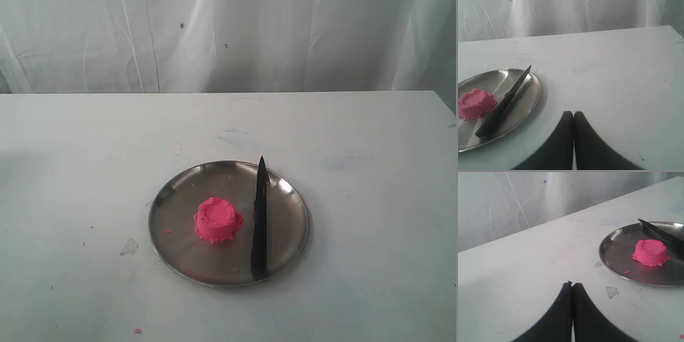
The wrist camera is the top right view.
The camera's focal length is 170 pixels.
Q: Which of the two, the spot at pixel (654,140) or the plate @ (534,95), is further from the camera?
A: plate @ (534,95)
Q: The spot at pixel (596,83) and the plate @ (534,95): distance (centimeters)? No need to be exact. Number only.
A: 15
Q: Camera distance of the spot at pixel (596,83) (centimeters)? No need to be exact. Number only.
A: 42
